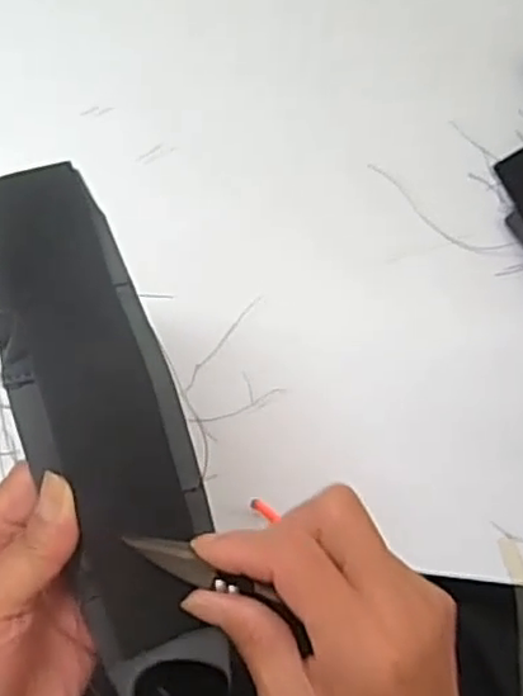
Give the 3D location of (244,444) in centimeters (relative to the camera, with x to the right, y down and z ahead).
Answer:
(-1.0, 5.2, 41.6)

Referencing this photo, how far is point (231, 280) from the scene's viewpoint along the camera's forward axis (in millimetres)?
425

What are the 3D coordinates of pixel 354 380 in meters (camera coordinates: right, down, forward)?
(0.049, 0.018, 0.428)

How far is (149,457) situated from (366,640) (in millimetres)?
93

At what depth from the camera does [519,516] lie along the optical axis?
0.435m

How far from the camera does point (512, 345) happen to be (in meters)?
0.444

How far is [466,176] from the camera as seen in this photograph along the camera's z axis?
1.522 feet

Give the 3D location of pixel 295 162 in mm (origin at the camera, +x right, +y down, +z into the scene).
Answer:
(18, -104, 449)

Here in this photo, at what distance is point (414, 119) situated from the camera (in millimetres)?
474

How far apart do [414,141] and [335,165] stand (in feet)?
0.172

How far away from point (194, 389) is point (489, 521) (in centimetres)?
17.3

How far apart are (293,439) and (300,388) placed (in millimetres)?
28

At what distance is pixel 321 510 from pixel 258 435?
6.46 inches

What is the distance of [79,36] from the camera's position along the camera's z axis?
46.2 centimetres

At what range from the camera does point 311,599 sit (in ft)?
0.788

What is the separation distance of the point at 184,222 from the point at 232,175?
4.0 centimetres

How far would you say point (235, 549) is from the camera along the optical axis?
257mm

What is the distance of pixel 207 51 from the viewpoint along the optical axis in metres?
0.475
